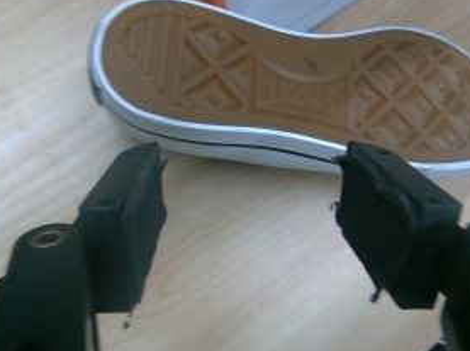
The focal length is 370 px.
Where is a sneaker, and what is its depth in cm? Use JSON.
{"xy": [224, 87], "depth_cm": 17.2}
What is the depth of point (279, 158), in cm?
18.4
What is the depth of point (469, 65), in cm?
20.6
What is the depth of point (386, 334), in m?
0.23
